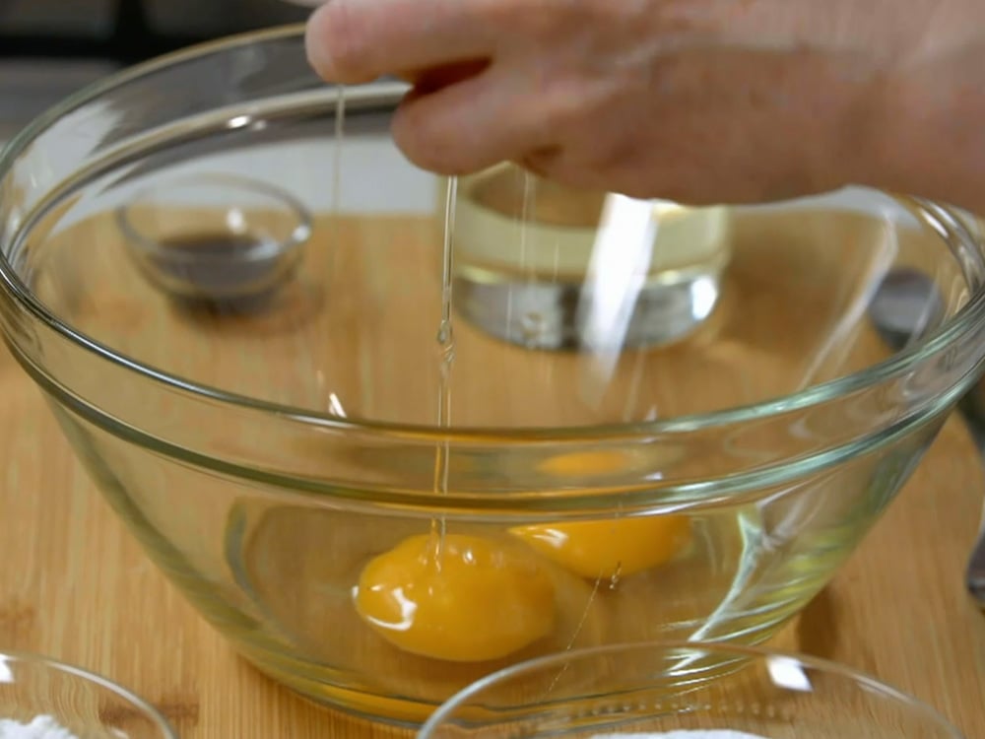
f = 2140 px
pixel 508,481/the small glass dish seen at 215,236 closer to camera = pixel 508,481
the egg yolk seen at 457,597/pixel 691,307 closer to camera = the egg yolk seen at 457,597
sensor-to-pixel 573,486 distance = 45 cm
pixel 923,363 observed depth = 46 cm
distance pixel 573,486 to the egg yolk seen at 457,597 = 6 cm
